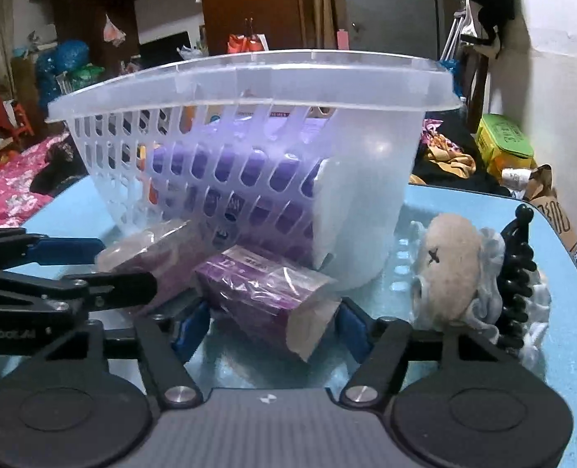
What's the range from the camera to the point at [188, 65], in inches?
11.8 in, roughly.
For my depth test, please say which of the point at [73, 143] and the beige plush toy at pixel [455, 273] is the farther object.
The point at [73, 143], I'd say.
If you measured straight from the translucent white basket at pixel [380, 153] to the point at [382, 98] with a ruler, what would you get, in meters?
They're about 0.034 m apart.
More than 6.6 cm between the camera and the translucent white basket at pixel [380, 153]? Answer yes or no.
Yes.
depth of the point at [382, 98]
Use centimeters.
Its depth is about 10.4 cm.
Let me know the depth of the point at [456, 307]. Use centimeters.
Depth: 11.1 cm.
